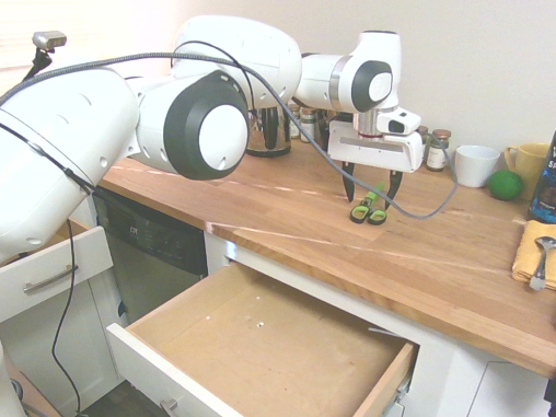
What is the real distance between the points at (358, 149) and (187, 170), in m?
0.530
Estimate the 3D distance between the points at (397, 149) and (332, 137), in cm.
14.6
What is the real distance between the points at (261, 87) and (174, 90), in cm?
13.5
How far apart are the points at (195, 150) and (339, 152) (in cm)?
54.9
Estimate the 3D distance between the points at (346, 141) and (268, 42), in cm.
41.2
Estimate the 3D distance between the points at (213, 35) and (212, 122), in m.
0.122
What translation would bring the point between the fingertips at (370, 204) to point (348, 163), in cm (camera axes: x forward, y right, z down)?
-2.7, -5.5, -8.5
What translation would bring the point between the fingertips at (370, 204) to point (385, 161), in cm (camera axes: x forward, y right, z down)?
-9.1, 0.8, -7.6
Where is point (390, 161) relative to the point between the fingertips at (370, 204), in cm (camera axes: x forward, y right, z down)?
-9.7, 1.5, -7.5
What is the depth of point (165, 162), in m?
0.460
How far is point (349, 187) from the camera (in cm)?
94.4
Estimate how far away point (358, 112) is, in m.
0.734
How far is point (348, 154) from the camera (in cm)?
89.8
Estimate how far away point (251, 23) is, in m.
0.506
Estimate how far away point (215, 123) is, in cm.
42.3
